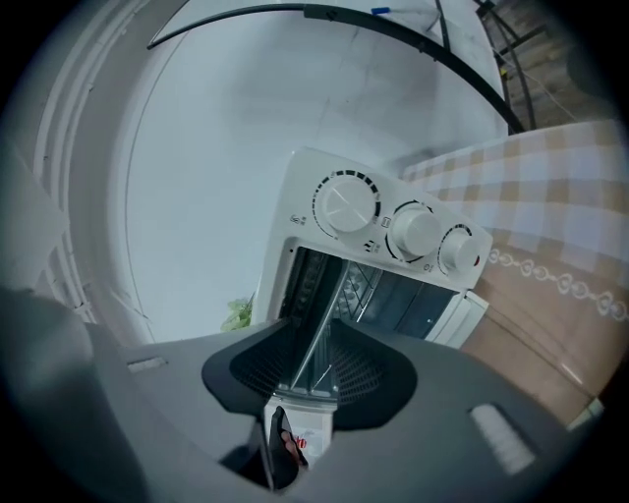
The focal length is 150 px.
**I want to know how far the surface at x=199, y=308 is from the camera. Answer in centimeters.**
Its depth is about 65.6 cm.

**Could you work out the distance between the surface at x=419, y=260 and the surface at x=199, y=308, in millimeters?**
950 mm

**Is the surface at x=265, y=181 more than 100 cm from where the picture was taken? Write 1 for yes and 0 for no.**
0

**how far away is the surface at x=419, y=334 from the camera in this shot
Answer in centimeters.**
Maybe 18.5 cm.

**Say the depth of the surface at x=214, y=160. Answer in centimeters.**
About 45.6 cm from the camera.

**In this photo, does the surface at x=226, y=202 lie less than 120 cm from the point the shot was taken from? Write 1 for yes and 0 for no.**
1

